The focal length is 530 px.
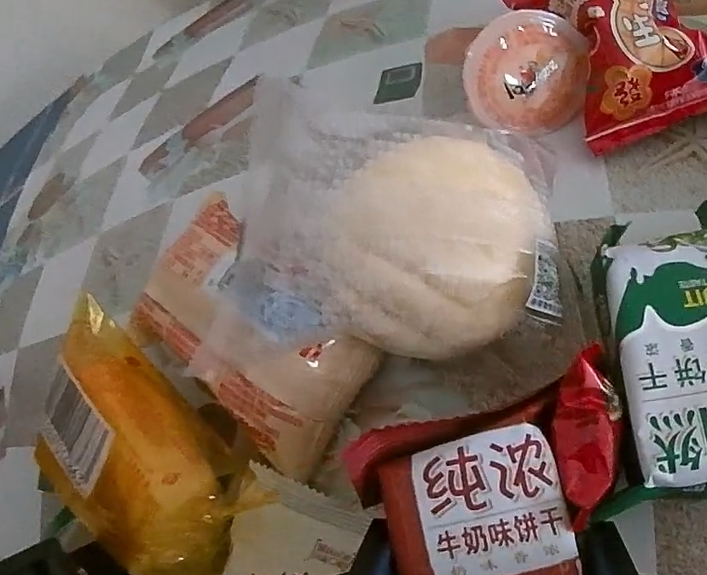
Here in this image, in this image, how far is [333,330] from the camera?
144 mm

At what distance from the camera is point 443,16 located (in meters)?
0.24

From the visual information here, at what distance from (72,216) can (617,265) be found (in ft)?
1.10

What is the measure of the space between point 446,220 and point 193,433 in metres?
0.10

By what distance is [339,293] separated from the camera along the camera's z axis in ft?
0.42

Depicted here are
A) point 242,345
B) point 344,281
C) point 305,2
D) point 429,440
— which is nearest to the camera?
point 429,440

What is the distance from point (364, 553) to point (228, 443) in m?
0.08

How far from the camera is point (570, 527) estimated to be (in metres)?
0.09

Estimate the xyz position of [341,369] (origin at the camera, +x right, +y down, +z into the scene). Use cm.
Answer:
(-0.3, 2.3, 14.6)

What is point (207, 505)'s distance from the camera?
0.14 metres

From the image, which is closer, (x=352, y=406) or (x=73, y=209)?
(x=352, y=406)

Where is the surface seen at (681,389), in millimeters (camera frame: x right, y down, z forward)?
(70, 20, 95)

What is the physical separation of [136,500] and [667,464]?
138 mm

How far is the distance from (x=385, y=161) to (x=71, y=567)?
13.5 centimetres

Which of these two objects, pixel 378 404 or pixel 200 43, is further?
pixel 200 43

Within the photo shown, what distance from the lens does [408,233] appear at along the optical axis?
12.3cm

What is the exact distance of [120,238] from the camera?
272 mm

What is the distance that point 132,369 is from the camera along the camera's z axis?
6.25 inches

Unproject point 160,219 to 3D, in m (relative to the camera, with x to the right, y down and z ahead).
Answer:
(-0.101, -0.038, 0.259)

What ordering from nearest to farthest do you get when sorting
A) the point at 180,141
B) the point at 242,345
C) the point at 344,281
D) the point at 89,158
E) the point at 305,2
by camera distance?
the point at 344,281
the point at 242,345
the point at 180,141
the point at 305,2
the point at 89,158

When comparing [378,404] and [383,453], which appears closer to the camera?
[383,453]

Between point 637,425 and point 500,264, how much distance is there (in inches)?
1.89

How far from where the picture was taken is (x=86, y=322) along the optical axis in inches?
6.78
